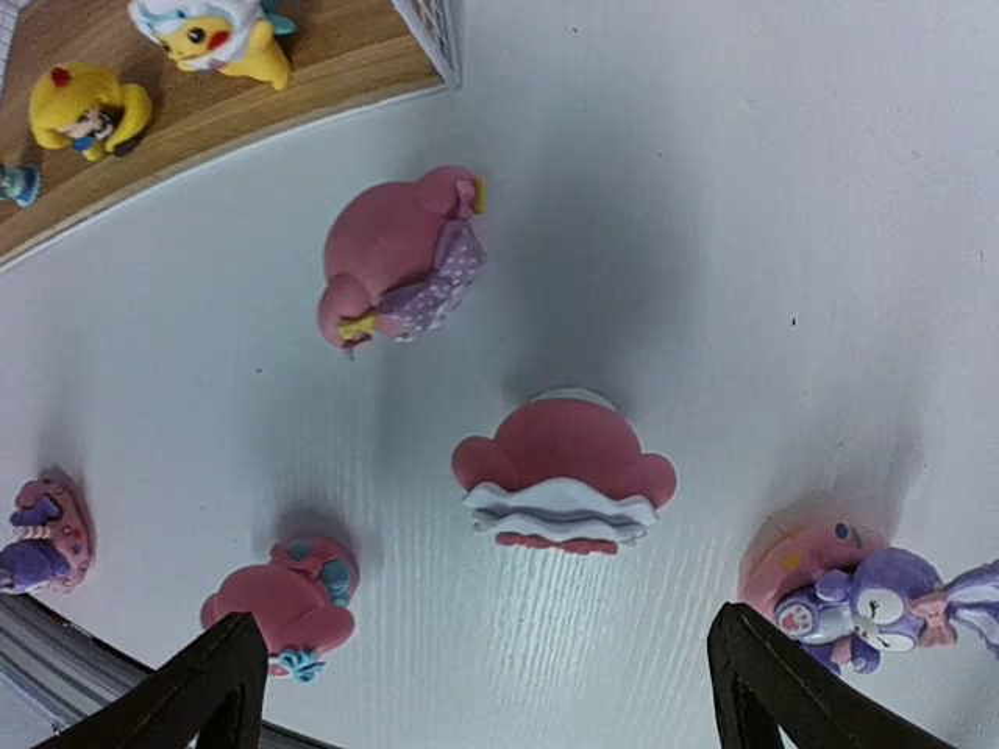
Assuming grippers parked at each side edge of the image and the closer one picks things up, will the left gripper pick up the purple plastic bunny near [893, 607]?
no
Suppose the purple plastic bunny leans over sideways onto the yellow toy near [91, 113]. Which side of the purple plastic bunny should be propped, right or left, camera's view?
left
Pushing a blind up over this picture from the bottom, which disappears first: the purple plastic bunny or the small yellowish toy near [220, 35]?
the purple plastic bunny
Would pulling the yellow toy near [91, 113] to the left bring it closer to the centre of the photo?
no
